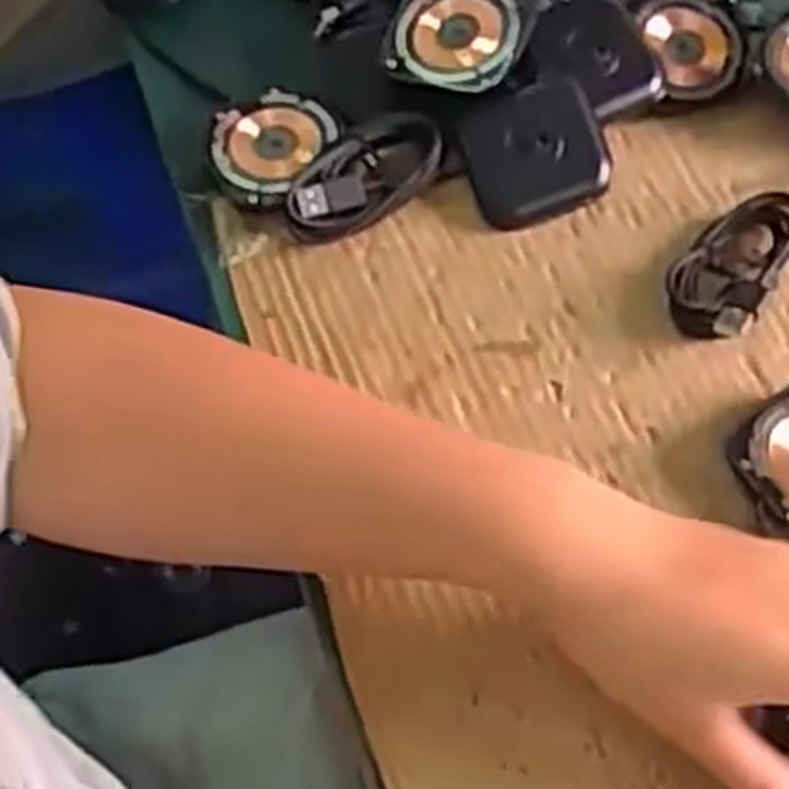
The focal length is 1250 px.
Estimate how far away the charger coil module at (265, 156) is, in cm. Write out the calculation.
Endpoints: (315, 101), (230, 199)
Physical span ≈ 5.6 cm
Span in pixels = √((315 − 230)² + (199 − 101)²) = 130 px
Depth = focal length × physical span ÷ span in pixels = 1250 × 5.6 ÷ 130 = 53.8 cm
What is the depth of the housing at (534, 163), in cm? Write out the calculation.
Endpoints: (467, 178), (602, 129)
Physical span ≈ 6.1 cm
Span in pixels = √((602 − 467)² + (178 − 129)²) = 144 px
Depth = focal length × physical span ÷ span in pixels = 1250 × 6.1 ÷ 144 = 53.0 cm
